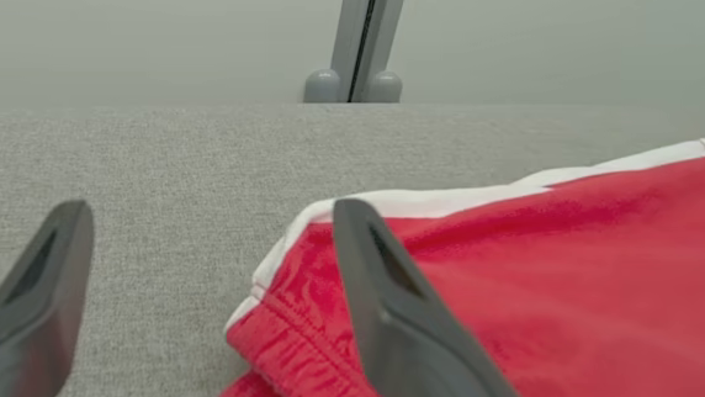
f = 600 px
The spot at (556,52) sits 76.5 centimetres from the camera.
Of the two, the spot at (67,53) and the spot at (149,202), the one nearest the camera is the spot at (149,202).
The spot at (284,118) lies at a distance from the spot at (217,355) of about 17.6 centimetres.
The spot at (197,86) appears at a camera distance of 65.9 centimetres.
